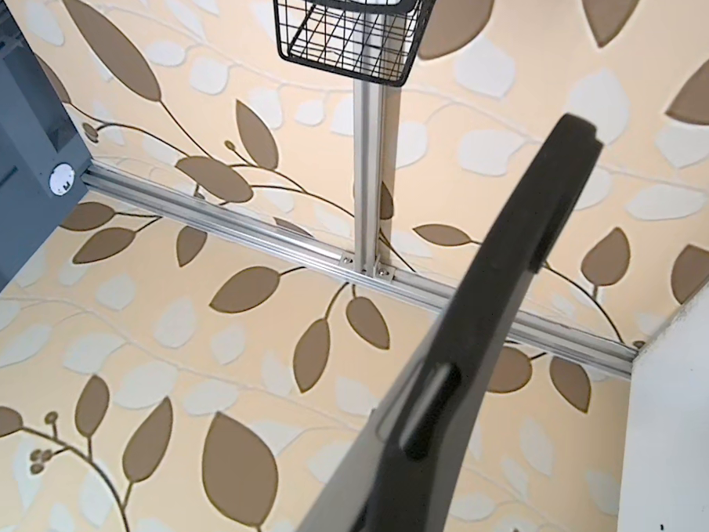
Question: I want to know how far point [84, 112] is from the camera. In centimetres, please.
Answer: Its depth is about 87.0 cm.

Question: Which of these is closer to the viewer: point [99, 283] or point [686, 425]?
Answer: Point [686, 425] is closest.

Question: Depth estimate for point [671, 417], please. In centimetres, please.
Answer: The camera is 54.9 cm from point [671, 417].

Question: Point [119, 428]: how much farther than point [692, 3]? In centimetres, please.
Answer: Something like 33.9 cm.

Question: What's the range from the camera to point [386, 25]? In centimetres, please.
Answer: That's 36.2 cm.

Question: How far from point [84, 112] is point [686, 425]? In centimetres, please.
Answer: Best guess: 92.3 cm.

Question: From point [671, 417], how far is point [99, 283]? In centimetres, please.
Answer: About 83.3 cm.

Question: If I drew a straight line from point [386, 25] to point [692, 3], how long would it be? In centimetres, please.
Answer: It comes to 25.5 cm.

